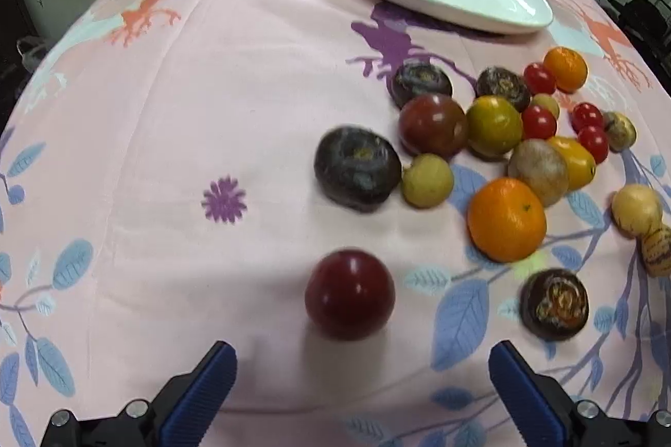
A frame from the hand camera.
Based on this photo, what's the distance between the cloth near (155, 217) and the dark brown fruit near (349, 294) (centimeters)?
12.3 centimeters
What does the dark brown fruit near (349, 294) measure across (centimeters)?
3.7 centimeters
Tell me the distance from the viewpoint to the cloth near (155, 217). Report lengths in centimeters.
15.1 centimeters
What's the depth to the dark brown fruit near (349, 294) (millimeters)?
120 millimeters
